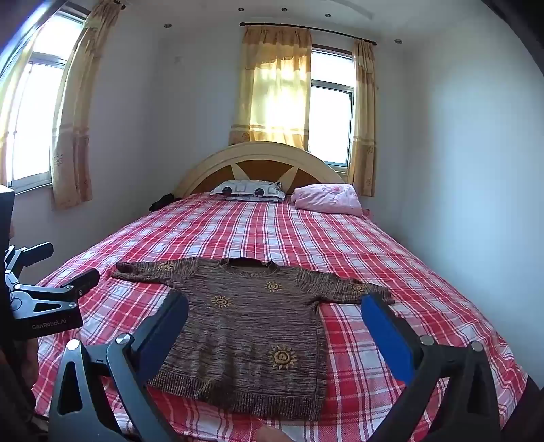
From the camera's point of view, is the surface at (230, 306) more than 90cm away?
No
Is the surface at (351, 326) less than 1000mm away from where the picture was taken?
Yes
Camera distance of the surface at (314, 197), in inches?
65.0in
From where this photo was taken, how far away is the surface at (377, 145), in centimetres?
197.2cm
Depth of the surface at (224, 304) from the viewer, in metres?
0.513m
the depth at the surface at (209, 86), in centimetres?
178.8cm
